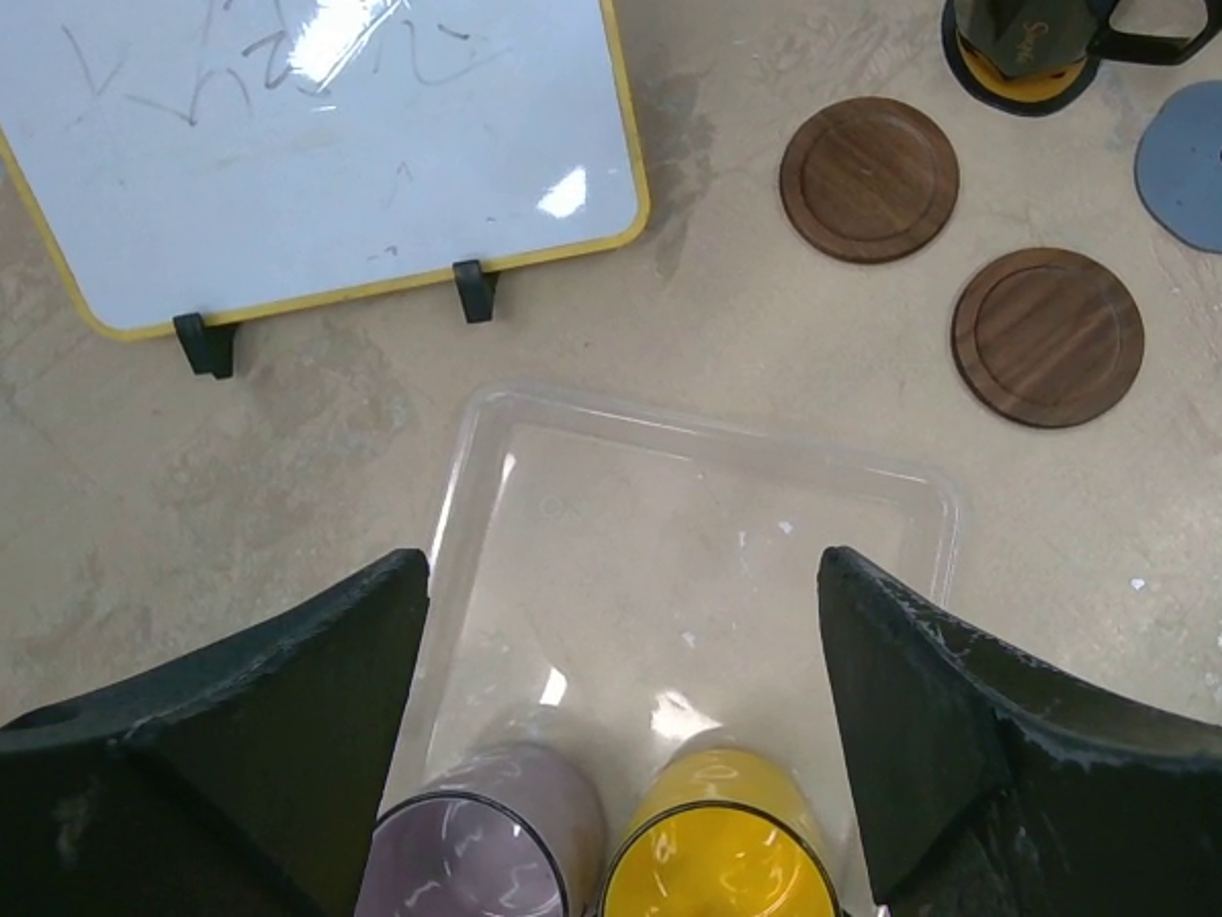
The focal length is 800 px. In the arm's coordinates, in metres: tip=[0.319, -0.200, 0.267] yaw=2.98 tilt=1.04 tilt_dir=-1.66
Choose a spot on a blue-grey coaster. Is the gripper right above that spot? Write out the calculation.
Blue-grey coaster: at (1220, 154)
Spot straight below the gripper: (711, 586)
Gap right in the picture ~ 0.259 m
Gap up in the picture ~ 0.208 m
Picture right, in the arm's axes = (cos(yaw), sin(yaw)) = (cos(2.98), sin(2.98)) = (-0.987, 0.161)
Picture up, in the arm's axes = (-sin(yaw), cos(yaw)) = (-0.161, -0.987)
Move = gap right * picture right + gap up * picture up = 0.259 * (-0.987, 0.161) + 0.208 * (-0.161, -0.987) = (-0.289, -0.164) m
Goal = tip + move = (0.319, -0.200) + (-0.289, -0.164) = (0.030, -0.364) m
Length of the move = sqrt((-0.289)**2 + (-0.164)**2) = 0.332 m
Lined up (within 0.02 m)? 0.332 >= 0.02, so no
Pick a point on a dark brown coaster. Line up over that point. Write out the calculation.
Dark brown coaster: at (1049, 334)
Spot straight below the gripper: (711, 586)
Gap right in the picture ~ 0.166 m
Gap up in the picture ~ 0.117 m
Picture right, in the arm's axes = (cos(yaw), sin(yaw)) = (cos(2.98), sin(2.98)) = (-0.987, 0.161)
Picture up, in the arm's axes = (-sin(yaw), cos(yaw)) = (-0.161, -0.987)
Move = gap right * picture right + gap up * picture up = 0.166 * (-0.987, 0.161) + 0.117 * (-0.161, -0.987) = (-0.183, -0.089) m
Goal = tip + move = (0.319, -0.200) + (-0.183, -0.089) = (0.136, -0.289) m
Length of the move = sqrt((-0.183)**2 + (-0.089)**2) = 0.203 m
Lined up before the move (within 0.02 m)? 0.203 >= 0.02, so no
